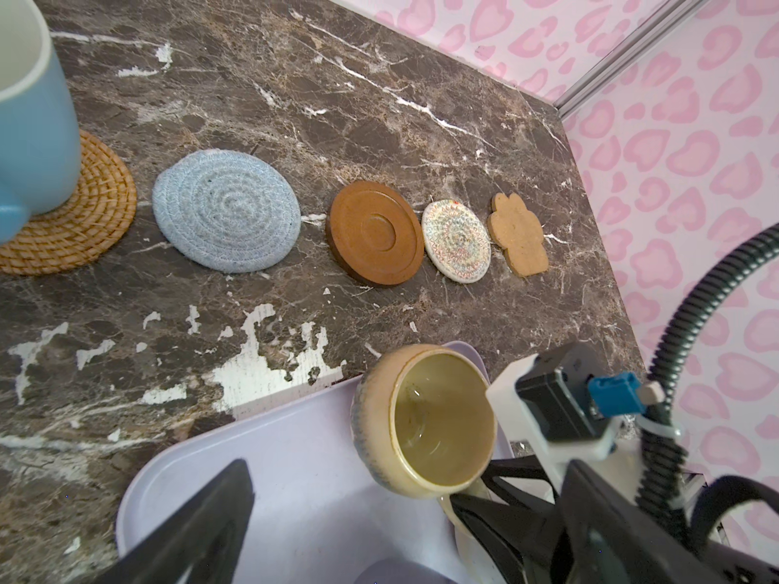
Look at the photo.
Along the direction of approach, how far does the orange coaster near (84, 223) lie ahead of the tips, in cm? 15.6
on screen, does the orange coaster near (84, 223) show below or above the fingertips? above
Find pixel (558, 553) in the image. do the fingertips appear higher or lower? higher
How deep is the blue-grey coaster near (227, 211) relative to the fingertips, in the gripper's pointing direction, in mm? 207
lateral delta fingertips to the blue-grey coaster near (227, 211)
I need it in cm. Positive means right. -14.1
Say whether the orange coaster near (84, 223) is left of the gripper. yes
